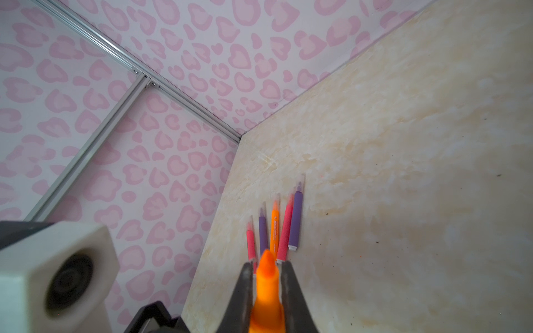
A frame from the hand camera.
1. Would an arrow drawn from the gripper pointing away from the purple pen @ [298, 194] aim to the left or right?
(A) left (B) right
(A) left
2. Were both items moved onto the same ray from the camera without changing their distances, which would be the occluder, the bare-tipped orange pen @ [267, 318] or the bare orange pen @ [274, 226]?
(A) the bare-tipped orange pen (B) the bare orange pen
(A) the bare-tipped orange pen
